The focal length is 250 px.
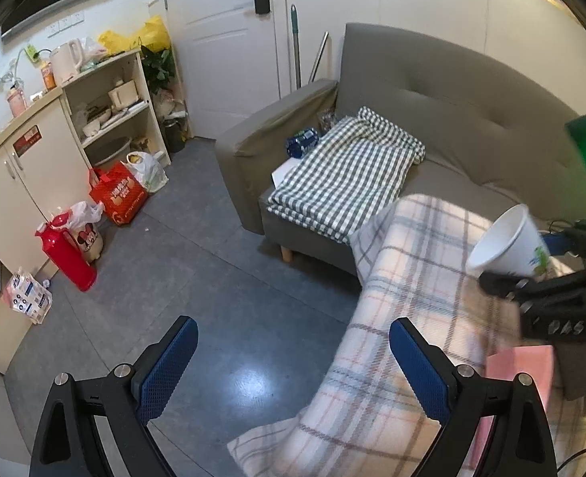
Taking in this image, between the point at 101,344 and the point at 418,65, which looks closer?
the point at 418,65

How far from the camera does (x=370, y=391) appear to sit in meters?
0.146

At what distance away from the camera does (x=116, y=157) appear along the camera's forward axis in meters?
0.986

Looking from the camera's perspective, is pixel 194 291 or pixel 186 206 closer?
pixel 194 291

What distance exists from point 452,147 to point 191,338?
873 mm

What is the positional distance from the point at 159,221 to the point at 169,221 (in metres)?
0.062

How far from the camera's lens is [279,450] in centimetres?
12.6

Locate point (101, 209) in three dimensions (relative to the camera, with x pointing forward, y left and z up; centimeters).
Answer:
(88.6, 88.9, 15.0)

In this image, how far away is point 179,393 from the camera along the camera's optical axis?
0.554 metres

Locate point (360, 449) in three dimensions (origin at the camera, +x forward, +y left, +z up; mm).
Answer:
(117, -47, -142)

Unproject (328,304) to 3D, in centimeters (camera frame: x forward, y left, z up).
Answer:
(73.5, -11.0, -20.1)

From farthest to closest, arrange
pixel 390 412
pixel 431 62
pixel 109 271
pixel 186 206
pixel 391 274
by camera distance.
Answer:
1. pixel 186 206
2. pixel 109 271
3. pixel 431 62
4. pixel 391 274
5. pixel 390 412

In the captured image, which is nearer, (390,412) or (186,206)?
(390,412)

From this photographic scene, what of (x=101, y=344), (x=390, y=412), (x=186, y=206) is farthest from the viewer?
(x=186, y=206)

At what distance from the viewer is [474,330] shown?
0.167 meters

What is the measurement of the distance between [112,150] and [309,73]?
112.1 cm

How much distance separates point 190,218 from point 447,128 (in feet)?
3.494

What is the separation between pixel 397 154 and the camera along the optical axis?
600 millimetres

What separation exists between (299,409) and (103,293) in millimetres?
859

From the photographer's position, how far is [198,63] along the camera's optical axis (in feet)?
3.650

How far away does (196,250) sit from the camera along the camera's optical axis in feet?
2.937

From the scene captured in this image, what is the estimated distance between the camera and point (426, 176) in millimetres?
649

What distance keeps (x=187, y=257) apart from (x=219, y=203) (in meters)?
0.312
